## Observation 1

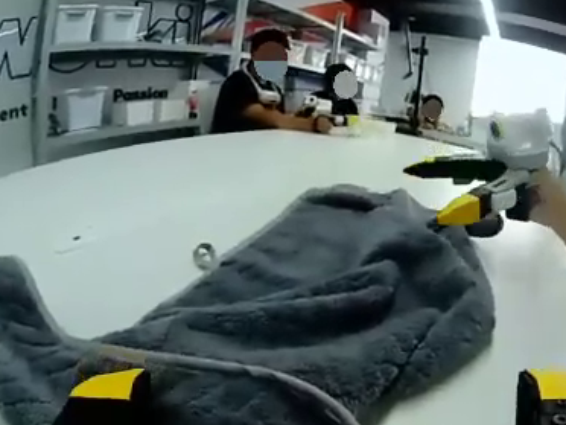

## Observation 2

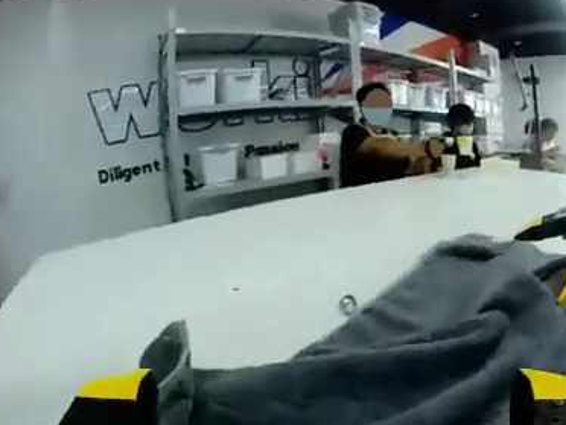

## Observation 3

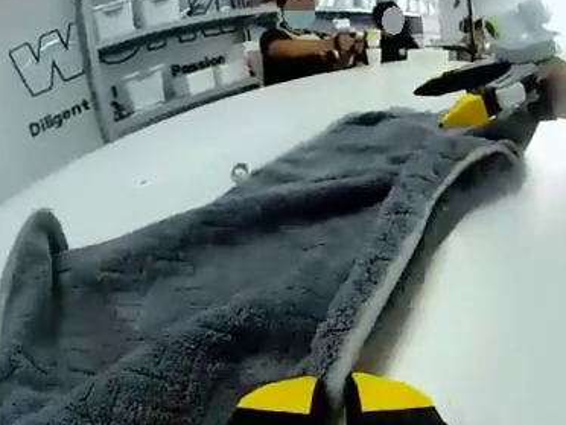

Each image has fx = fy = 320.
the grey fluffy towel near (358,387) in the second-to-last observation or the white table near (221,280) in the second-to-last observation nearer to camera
The grey fluffy towel
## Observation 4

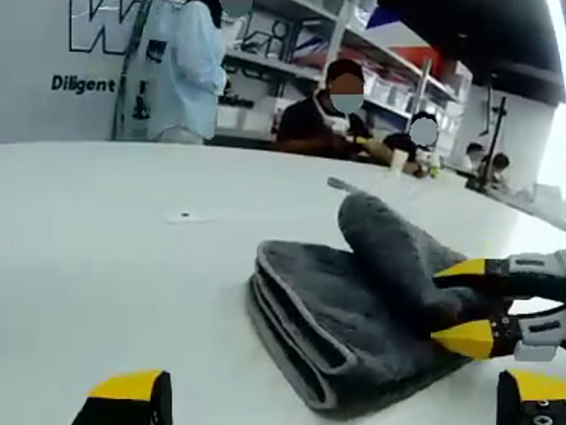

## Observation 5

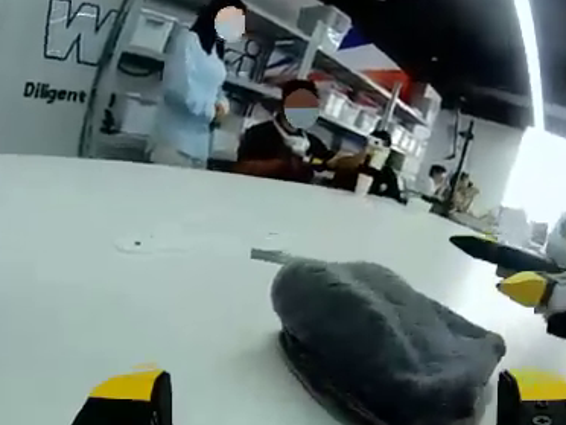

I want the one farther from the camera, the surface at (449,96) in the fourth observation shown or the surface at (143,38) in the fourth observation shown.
The surface at (449,96) in the fourth observation shown
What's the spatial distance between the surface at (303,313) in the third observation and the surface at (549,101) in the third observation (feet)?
1.2 feet
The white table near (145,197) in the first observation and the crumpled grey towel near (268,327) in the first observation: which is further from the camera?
The white table
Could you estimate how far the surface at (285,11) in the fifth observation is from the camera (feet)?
9.5 feet
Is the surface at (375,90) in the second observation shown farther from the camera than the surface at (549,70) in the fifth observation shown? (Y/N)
N
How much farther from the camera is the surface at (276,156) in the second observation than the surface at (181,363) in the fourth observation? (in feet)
7.3 feet
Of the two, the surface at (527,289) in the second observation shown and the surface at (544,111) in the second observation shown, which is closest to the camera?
The surface at (527,289) in the second observation shown
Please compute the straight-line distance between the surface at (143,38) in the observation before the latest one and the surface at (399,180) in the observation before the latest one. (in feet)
5.4 feet
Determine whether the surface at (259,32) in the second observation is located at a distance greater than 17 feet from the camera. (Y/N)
N
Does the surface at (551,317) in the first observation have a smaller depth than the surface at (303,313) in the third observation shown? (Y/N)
N
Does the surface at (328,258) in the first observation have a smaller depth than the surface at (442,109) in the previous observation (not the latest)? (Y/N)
Y
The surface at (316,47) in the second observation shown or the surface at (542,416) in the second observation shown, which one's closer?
The surface at (542,416) in the second observation shown
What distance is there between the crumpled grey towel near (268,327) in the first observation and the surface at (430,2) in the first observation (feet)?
18.8 feet
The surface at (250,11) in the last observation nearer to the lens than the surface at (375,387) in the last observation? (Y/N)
N
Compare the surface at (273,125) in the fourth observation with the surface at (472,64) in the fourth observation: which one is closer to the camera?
The surface at (273,125) in the fourth observation
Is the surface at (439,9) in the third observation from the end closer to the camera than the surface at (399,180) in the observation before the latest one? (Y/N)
N
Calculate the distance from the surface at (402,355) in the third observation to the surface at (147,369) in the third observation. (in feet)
0.4 feet
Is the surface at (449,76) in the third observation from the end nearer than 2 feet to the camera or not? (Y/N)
Y
